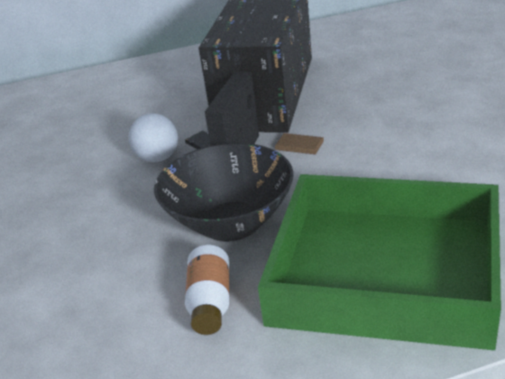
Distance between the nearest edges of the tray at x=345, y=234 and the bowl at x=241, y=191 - 0.005 metres
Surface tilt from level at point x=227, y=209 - 0°
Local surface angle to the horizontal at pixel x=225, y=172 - 54°
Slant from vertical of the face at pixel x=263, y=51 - 1°
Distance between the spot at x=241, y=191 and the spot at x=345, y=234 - 0.154 metres
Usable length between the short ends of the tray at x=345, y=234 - 0.209 metres
